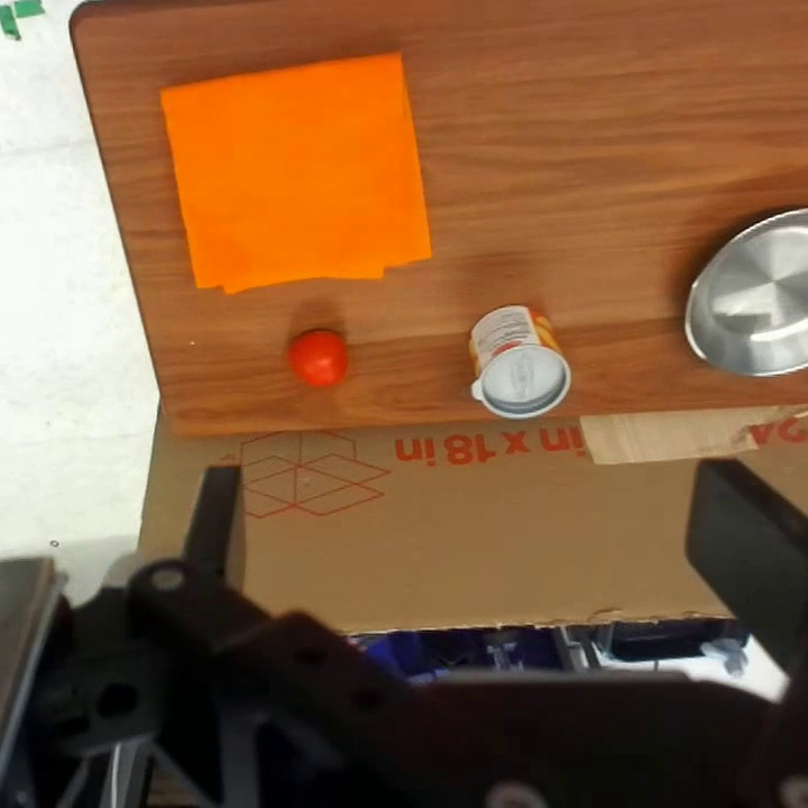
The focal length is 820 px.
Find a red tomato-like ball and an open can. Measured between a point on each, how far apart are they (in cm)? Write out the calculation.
Red tomato-like ball: pixel (320, 358), depth: about 61.1 cm
Open can: pixel (521, 365), depth: about 56.3 cm
Difference in the image plane: about 13.8 cm
Depth difference = 61.1 - 56.3 = 4.8 cm
Straight-line distance = sqrt(difference in the image plane^2 + depth difference^2) = sqrt(13.8^2 + 4.8^2) = 14.6 cm
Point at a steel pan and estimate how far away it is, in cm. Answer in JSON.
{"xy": [793, 293], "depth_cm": 57.0}
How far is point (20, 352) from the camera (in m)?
1.53
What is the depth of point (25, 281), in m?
1.43
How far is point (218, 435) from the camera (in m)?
0.69
